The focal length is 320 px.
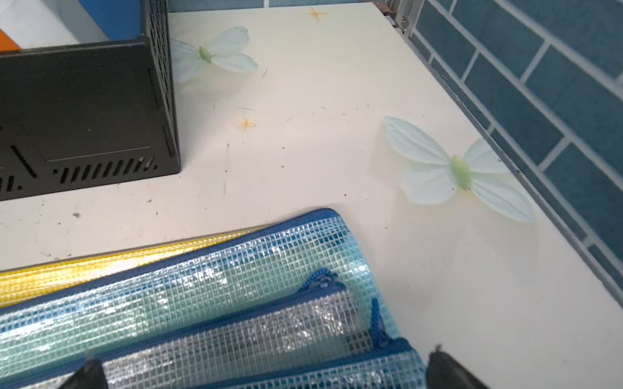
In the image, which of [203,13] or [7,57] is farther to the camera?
[203,13]

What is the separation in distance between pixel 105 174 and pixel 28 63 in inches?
2.92

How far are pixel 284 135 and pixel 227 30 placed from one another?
0.542ft

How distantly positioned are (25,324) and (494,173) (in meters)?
0.310

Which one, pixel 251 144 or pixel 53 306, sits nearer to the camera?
pixel 53 306

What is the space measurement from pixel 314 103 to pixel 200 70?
0.362ft

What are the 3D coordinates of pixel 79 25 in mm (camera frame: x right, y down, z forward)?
(-118, -81, 144)

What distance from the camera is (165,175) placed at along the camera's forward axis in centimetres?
20.6

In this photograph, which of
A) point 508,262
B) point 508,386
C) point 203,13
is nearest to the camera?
point 508,386

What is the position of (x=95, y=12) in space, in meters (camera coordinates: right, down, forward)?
(-0.126, -0.100, 0.166)

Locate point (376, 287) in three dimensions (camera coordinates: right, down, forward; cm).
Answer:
(3.2, 4.5, 17.9)

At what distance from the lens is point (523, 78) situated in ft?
1.090

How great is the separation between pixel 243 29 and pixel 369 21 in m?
0.150

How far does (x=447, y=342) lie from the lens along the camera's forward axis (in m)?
0.180

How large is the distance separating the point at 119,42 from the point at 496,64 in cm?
35.6

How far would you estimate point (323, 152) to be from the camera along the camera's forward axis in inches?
9.69

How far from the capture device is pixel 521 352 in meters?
0.186

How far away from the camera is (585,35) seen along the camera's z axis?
284 millimetres

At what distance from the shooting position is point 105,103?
0.151 m

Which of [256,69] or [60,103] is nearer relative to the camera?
[60,103]

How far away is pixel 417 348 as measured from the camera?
0.175 metres

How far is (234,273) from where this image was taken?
0.564 ft

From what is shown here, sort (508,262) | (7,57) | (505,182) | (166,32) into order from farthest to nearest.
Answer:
(166,32), (505,182), (508,262), (7,57)
